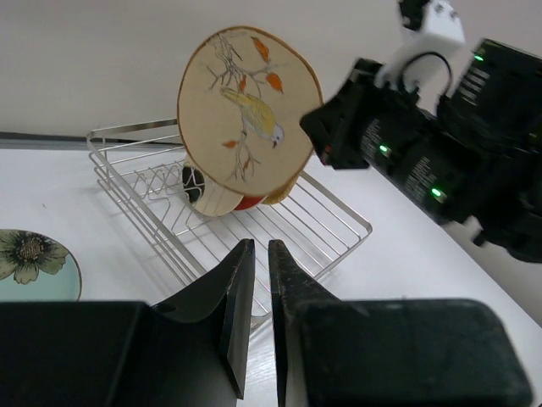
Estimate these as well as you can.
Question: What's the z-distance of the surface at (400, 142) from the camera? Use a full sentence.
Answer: The range from the camera to the surface at (400, 142) is 26.0 cm.

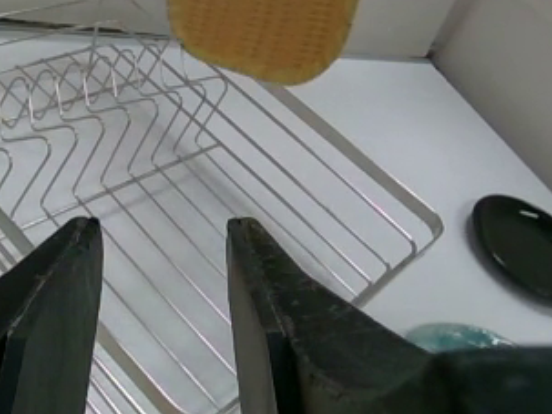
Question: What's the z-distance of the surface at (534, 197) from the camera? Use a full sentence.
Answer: The range from the camera to the surface at (534, 197) is 92.2 cm.

